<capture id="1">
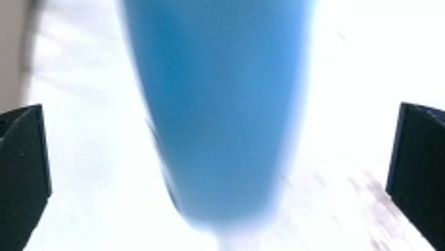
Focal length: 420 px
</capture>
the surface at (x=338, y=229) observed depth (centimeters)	27.2
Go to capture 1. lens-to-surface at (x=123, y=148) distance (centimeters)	29.3
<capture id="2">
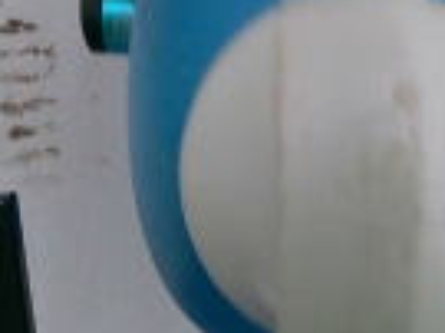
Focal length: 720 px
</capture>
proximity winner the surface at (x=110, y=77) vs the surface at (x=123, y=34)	surface at (x=123, y=34)
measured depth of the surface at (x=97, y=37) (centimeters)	14.9
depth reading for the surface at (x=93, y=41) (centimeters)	15.0
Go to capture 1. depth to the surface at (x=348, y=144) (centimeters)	30.3
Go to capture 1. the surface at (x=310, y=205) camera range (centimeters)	27.9
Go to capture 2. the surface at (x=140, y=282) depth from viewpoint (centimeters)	32.7
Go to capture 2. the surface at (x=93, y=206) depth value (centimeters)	32.6
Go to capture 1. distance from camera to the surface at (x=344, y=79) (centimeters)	33.2
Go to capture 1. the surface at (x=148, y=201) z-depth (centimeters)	27.4
